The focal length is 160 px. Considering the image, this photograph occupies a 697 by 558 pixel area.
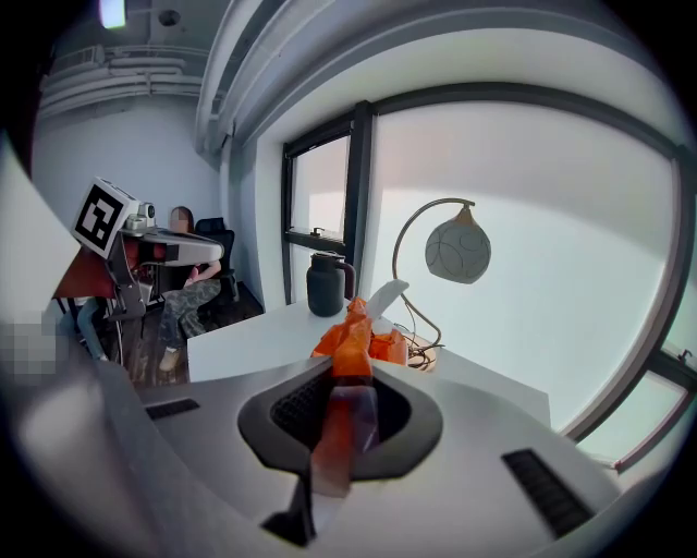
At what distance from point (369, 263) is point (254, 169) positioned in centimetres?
133.2

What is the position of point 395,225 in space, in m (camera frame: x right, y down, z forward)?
(0.266, -0.272, 0.846)

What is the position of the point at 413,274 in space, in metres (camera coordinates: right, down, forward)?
(0.355, -0.006, 0.835)

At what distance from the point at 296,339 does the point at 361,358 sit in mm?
429

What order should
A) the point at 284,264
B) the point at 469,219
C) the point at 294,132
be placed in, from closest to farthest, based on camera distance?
the point at 469,219
the point at 294,132
the point at 284,264

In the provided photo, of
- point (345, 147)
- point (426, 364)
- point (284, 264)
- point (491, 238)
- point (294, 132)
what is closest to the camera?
point (426, 364)

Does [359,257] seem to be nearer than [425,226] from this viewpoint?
No

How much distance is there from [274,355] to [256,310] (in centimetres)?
177.8

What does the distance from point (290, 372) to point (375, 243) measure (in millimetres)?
941

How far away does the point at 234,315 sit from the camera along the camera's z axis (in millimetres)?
1714

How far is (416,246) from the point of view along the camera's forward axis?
79.1 cm

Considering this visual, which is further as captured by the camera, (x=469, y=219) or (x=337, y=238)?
(x=337, y=238)

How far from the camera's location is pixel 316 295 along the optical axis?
54.8 centimetres

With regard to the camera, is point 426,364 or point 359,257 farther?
point 359,257

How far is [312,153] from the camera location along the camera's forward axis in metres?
1.130

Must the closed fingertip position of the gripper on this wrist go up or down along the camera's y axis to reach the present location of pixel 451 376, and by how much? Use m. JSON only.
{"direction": "down", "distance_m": 0.212}

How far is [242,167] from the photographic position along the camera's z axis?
1.505 metres

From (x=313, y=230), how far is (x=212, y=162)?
180.7 centimetres

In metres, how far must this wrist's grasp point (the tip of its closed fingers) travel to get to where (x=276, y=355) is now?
0.377

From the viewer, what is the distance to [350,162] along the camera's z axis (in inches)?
32.71

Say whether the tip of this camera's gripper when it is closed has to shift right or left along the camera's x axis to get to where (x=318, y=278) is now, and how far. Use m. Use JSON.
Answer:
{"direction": "left", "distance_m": 0.085}

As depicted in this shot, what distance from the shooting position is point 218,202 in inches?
67.36

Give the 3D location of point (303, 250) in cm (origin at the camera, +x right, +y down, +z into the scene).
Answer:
(-41.4, -23.8, 151.6)

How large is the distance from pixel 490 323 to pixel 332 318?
711mm

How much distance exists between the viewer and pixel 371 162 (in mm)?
824

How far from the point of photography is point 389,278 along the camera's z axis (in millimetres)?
948

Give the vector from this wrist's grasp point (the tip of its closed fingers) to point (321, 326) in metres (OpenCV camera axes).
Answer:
(-0.076, 0.118, 0.420)
